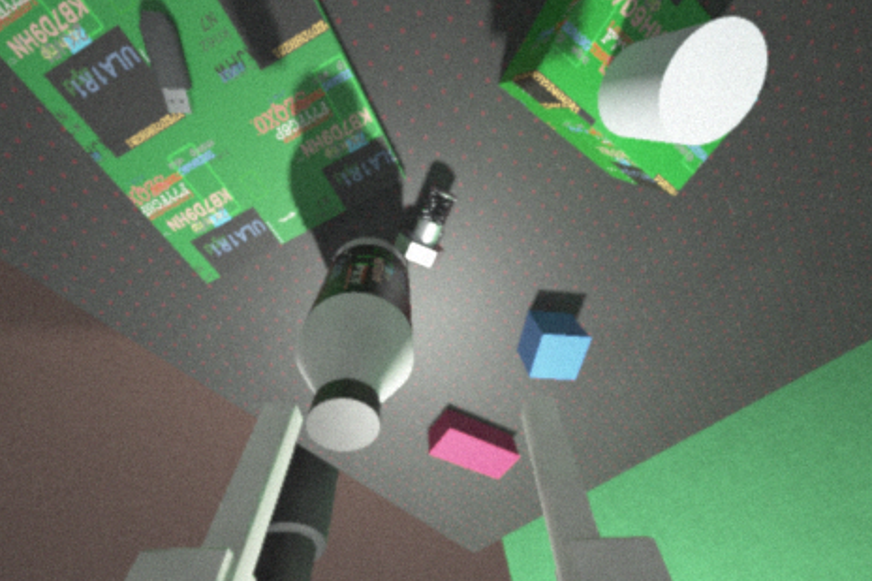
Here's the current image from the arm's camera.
**Question:** does the bolt fall within 300 mm of gripper tips
Reply YES or NO.
**Answer:** YES

**Question:** Is the book leftward or rightward of the gripper?
**Answer:** left

**Question:** what's the side-to-side gap from the fingers to the bottle
I need it in mm. Leave out the unit. Use signs: + is right.
**Answer:** -28

